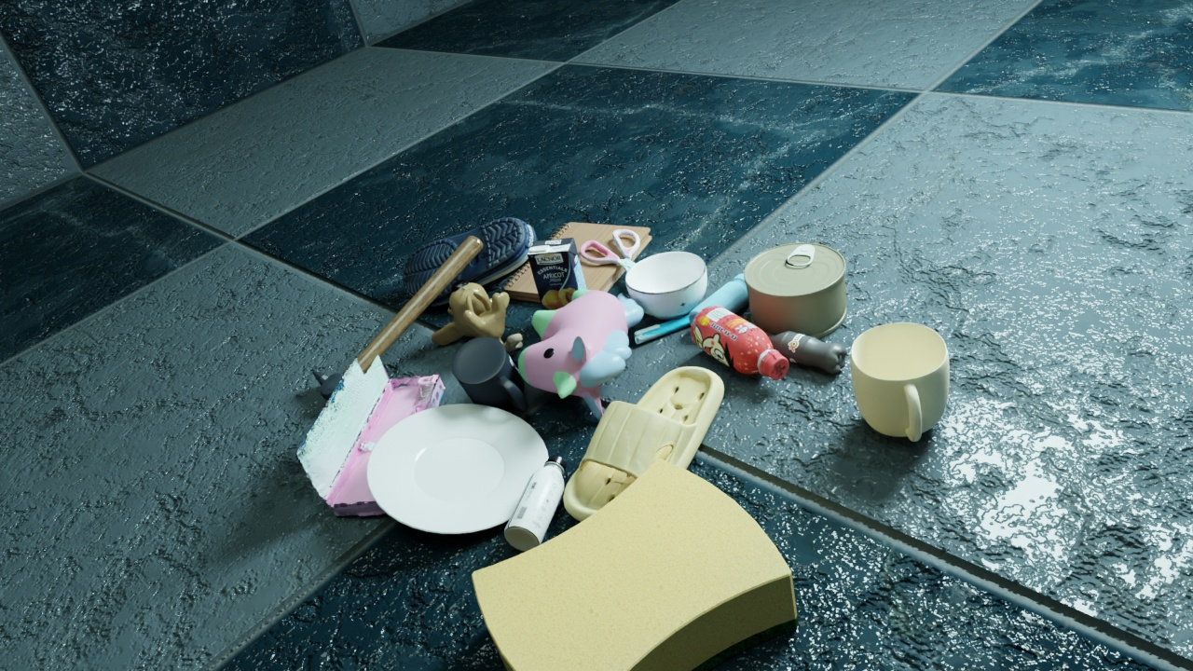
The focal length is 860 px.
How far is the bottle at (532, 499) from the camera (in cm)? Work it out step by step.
Edge pixels: (561, 457), (515, 548)
Actual size ≈ 11.1 cm
Size in the image = √((561 − 515)² + (548 − 457)²) = 102 px
Distance = focal length × actual size / size in the image = 860 × 11.1 / 102 = 93.6 cm
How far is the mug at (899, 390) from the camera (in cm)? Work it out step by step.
Edge pixels: (911, 323), (911, 441)
Actual size ≈ 12.4 cm
Size in the image = 441 − 323 = 118 px
Distance = focal length × actual size / size in the image = 860 × 12.4 / 118 = 90.4 cm
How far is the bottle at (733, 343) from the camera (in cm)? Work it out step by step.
Edge pixels: (693, 319), (787, 371)
Actual size ≈ 13.3 cm
Size in the image = √((787 − 693)² + (371 − 319)²) = 107 px
Distance = focal length × actual size / size in the image = 860 × 13.3 / 107 = 106.9 cm
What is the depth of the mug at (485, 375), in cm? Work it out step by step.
Edge pixels: (484, 337), (519, 414)
Actual size ≈ 10.7 cm
Size in the image = √((519 − 484)² + (414 − 337)²) = 85 px
Distance = focal length × actual size / size in the image = 860 × 10.7 / 85 = 108.3 cm
